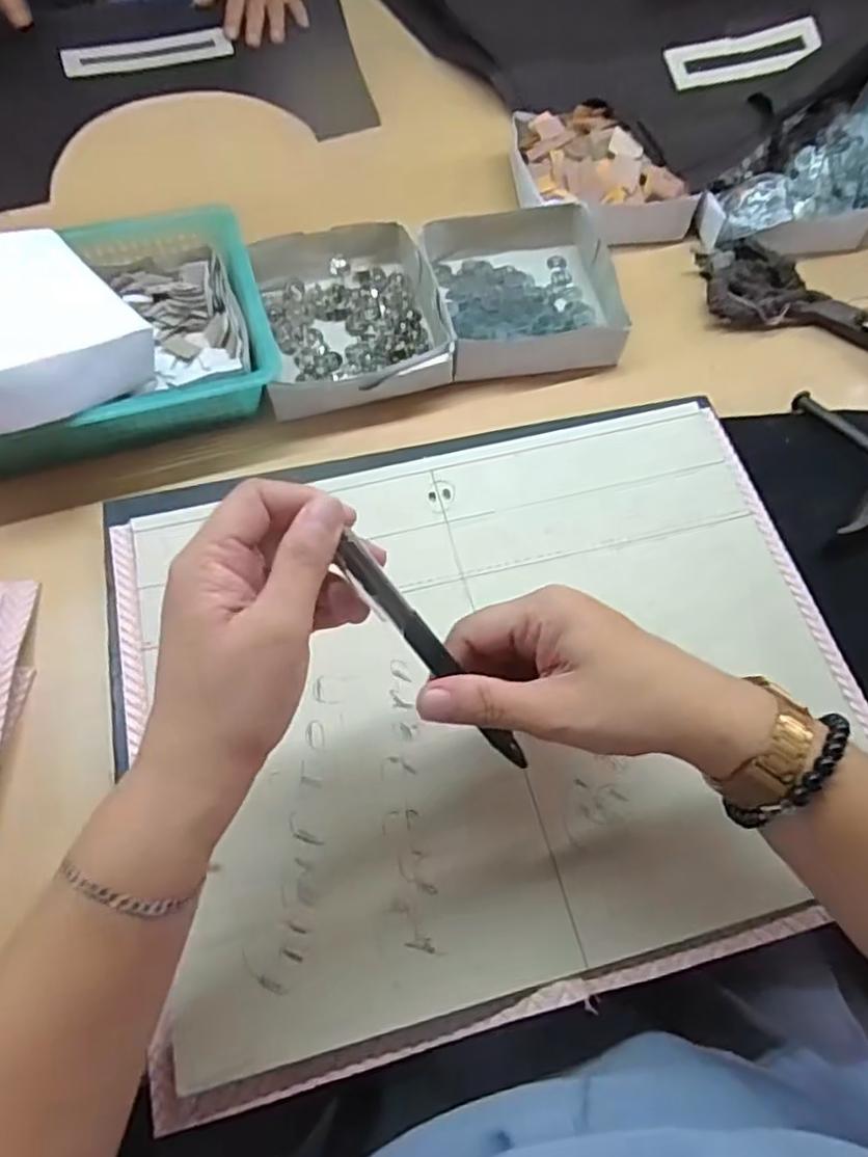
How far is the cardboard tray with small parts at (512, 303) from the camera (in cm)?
54.7
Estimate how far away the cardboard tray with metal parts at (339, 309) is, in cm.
51.9
